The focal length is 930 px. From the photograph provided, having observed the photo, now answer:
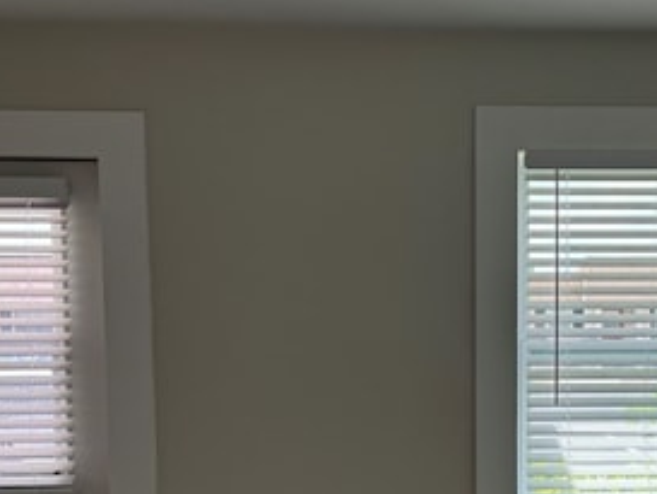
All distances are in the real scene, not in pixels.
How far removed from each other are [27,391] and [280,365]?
76 cm

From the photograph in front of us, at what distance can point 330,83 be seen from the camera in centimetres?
294

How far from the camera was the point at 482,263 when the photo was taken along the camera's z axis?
282 cm

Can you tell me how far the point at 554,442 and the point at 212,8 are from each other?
160 centimetres

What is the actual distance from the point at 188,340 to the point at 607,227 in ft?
4.35

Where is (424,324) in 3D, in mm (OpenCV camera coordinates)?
(297, 236, 2849)

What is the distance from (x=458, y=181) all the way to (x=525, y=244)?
0.28 metres

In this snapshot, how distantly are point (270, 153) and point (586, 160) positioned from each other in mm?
956

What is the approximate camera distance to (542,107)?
284cm

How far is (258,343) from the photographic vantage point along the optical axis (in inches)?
114

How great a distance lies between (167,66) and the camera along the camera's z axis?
9.86 feet

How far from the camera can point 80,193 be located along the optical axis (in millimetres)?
3041

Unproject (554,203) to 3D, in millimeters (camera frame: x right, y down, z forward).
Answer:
(697, -136, 2836)

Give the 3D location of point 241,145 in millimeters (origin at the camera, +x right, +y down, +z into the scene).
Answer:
(-245, -294, 2960)

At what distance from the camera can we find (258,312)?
2.92 metres

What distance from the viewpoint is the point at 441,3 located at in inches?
104

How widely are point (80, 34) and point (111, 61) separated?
0.12m

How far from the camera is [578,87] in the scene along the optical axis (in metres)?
2.85
